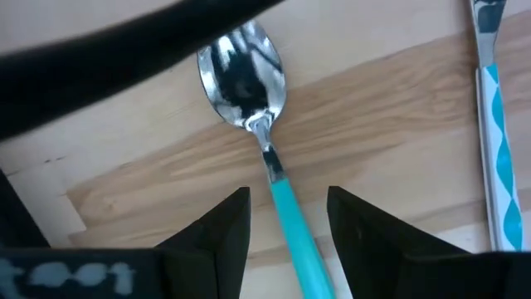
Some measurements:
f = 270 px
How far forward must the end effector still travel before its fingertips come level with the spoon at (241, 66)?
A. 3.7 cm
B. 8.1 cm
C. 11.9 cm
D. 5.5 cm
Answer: A
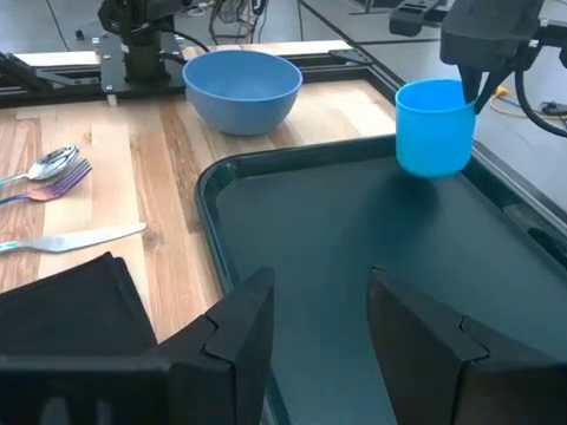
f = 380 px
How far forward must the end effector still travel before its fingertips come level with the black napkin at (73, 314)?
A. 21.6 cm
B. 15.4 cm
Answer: B
